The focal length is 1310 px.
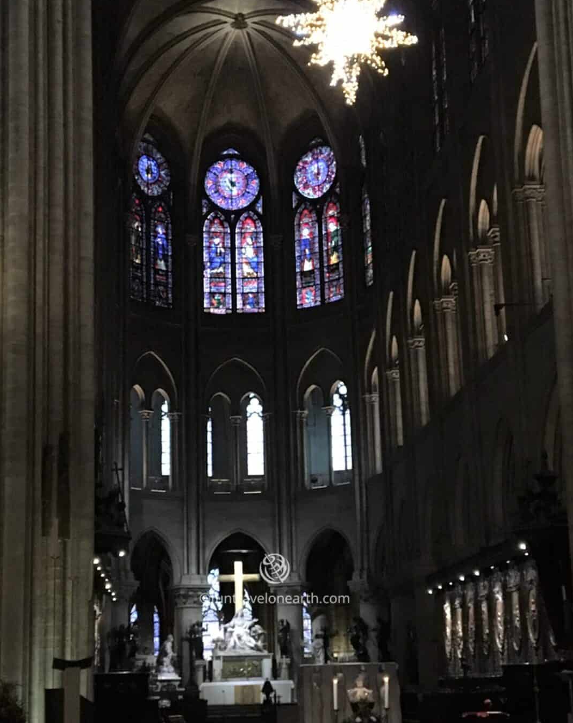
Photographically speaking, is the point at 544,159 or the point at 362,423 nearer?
the point at 544,159

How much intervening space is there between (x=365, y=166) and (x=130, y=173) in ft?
27.5

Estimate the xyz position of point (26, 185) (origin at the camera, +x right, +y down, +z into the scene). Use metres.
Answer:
(-4.02, -2.72, 20.24)

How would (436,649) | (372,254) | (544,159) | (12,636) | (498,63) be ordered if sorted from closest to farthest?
(12,636)
(544,159)
(498,63)
(436,649)
(372,254)

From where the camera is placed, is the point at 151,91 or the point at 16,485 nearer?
the point at 16,485

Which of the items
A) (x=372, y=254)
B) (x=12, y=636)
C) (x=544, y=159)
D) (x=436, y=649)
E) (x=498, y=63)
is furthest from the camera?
(x=372, y=254)

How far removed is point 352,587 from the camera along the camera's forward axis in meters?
45.1

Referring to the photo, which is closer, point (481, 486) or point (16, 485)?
point (16, 485)

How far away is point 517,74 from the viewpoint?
91.4ft

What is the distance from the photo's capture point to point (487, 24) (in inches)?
1191

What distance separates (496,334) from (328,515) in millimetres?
17637

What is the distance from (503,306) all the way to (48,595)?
11425mm

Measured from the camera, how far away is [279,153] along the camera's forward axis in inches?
2008

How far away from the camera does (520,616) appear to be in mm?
28285

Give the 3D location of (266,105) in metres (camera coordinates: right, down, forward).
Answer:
(-0.75, -9.76, 49.93)

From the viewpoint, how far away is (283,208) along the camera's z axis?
50622 mm

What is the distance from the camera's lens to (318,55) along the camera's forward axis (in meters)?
14.0

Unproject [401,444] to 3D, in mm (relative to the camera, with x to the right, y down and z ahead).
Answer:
(3632, 2620, 41462)

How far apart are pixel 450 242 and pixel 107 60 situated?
12.0m

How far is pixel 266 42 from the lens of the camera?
4727 centimetres

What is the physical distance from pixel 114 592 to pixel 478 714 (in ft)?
58.3

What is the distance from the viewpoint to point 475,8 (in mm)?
32118

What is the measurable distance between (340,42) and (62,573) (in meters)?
9.77
